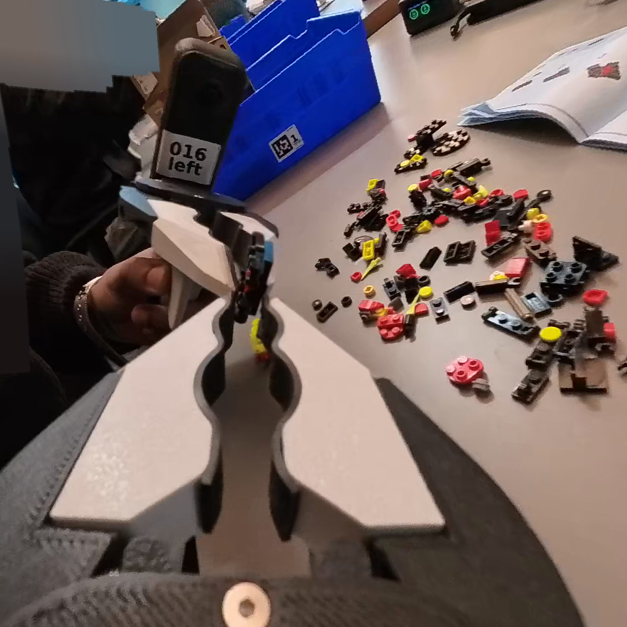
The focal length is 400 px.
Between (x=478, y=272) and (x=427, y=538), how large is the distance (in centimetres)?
23.2

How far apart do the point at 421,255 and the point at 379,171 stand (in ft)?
0.51

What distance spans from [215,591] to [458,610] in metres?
0.03

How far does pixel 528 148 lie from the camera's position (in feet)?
1.10

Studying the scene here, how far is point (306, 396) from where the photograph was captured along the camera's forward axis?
89 millimetres

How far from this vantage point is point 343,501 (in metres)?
0.07

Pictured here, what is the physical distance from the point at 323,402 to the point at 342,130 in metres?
0.54

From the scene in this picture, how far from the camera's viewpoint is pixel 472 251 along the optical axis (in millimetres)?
284

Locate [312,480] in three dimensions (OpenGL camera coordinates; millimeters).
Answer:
(-1, -30, -70)

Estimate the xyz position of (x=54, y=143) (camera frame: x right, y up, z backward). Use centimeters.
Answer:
(-72.1, 46.7, -102.3)

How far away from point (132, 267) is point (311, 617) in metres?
0.23

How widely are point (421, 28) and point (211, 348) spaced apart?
73.1 centimetres

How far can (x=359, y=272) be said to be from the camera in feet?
1.06

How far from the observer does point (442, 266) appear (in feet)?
0.95

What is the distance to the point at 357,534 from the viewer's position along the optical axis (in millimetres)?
64

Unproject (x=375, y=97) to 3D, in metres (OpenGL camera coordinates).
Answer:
(0.072, 0.274, -0.549)

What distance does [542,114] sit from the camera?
0.32 meters

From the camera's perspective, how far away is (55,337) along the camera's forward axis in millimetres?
299
